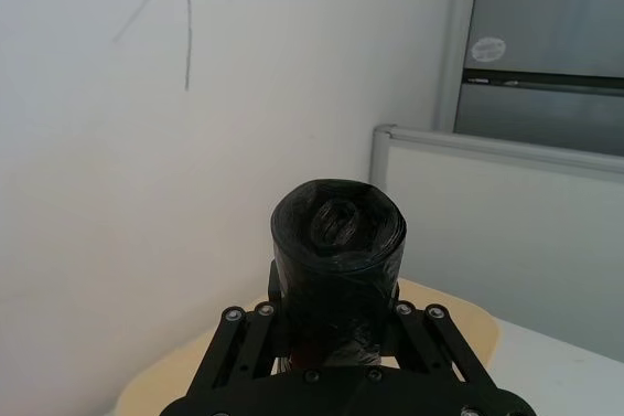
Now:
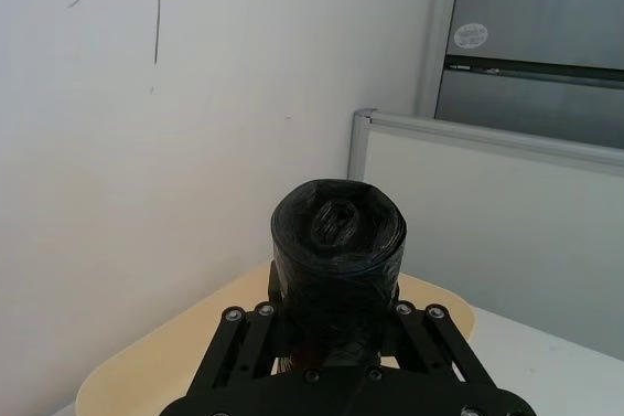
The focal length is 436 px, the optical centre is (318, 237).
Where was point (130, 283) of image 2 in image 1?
[162, 297]
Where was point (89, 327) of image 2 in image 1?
[125, 340]
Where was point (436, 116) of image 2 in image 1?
[455, 130]
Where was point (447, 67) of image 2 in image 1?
[465, 81]
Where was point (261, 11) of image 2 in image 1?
[284, 37]
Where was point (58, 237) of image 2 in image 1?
[98, 256]
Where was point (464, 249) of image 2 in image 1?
[486, 261]
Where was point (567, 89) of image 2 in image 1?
[587, 100]
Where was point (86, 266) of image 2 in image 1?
[122, 282]
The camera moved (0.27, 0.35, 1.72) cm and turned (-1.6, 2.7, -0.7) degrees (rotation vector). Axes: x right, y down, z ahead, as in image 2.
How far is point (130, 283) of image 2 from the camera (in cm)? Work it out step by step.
Match in image 1: (162, 297)
Lens distortion: small
Without the rotation = (162, 297) rotated by (1.6, -2.7, 0.7) degrees = (138, 284)
Shift in x = 138 − 130 = 8 px, too small to triangulate
Estimated depth ≈ 47.1 cm
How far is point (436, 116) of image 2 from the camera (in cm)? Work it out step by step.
Match in image 1: (455, 130)
Lens distortion: small
Without the rotation = (455, 130) rotated by (1.6, -2.7, 0.7) degrees = (435, 120)
Shift in y = 120 − 116 = 4 px, too small to triangulate
Estimated depth ≈ 106.0 cm
